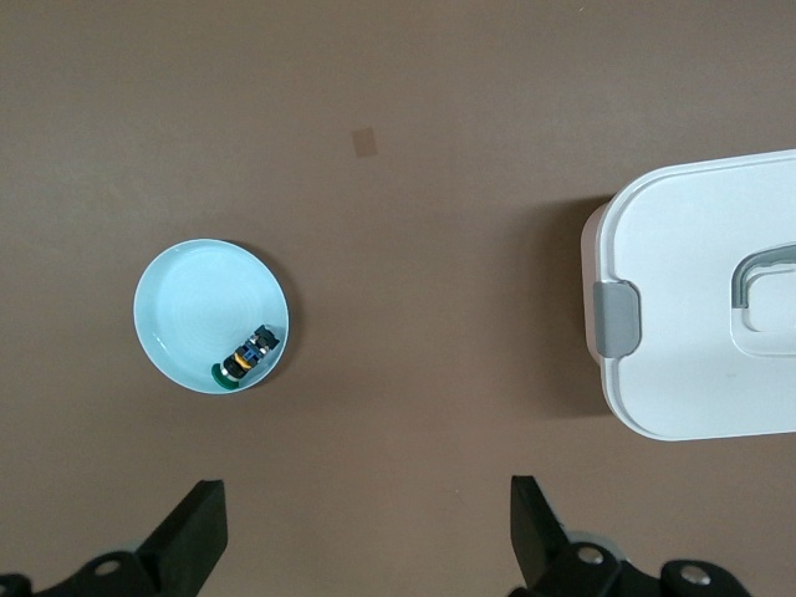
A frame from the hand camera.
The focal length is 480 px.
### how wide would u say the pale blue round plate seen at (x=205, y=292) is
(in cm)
18.8 centimeters

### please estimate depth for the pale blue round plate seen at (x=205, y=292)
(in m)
0.574 meters

